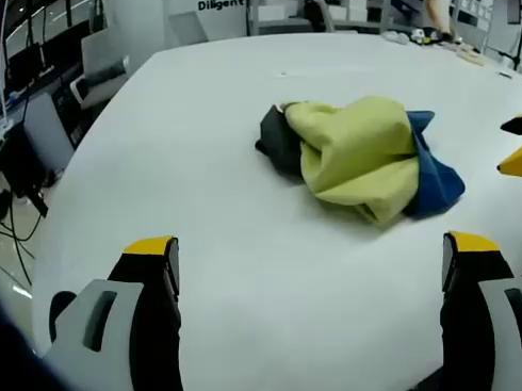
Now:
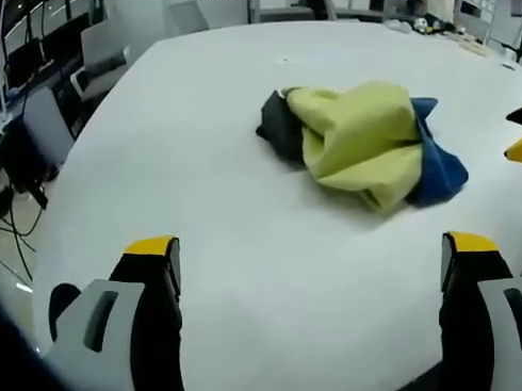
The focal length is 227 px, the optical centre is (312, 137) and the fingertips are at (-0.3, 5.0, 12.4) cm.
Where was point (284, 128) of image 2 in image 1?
[282, 143]
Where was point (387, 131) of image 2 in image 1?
[383, 146]
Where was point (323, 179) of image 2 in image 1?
[321, 194]
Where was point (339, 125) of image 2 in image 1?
[336, 140]
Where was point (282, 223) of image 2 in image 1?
[281, 236]
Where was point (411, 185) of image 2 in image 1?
[408, 199]
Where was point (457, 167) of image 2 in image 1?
[454, 180]
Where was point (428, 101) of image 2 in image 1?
[425, 114]
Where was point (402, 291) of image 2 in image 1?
[400, 299]
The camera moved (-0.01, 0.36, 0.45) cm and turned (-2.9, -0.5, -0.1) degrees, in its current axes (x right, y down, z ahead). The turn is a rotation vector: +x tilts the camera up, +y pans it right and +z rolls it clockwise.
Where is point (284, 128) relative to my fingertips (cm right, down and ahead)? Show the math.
Same point in image 1: (282, 143)
Lens distortion: small
Without the rotation = (282, 143) rotated by (2.9, 0.5, 0.1) degrees = (284, 131)
Shift in y = 131 - 128 = 3 px, too small to triangulate
Depth by eye ~ 27.1 cm
Right of the camera = (x - centre x) * depth / focal length = (284 - 312) * 27.1 / 227 = -3.3 cm
Down from the camera = (y - centre y) * depth / focal length = (128 - 137) * 27.1 / 227 = -1.1 cm
From the fingertips = (right, down, depth) - fingertips = (-3.3, -1.1, 27.1) - (-0.3, 5.0, 12.4) = (-3.0, -6.1, 14.7) cm
Between the fingers? no
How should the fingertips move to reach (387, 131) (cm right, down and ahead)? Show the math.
Same point in image 1: (383, 146)
Lens distortion: small
Without the rotation = (383, 146) rotated by (2.9, 0.5, 0.1) degrees = (385, 135)
Shift in y = 135 - 131 = 4 px, too small to triangulate
Depth by eye ~ 22.1 cm
Right of the camera ~ 7.6 cm
Down from the camera ~ -0.6 cm
From the fingertips = (right, down, depth) - fingertips = (7.6, -0.6, 22.1) - (-0.3, 5.0, 12.4) = (7.9, -5.6, 9.7) cm
Between the fingers? no
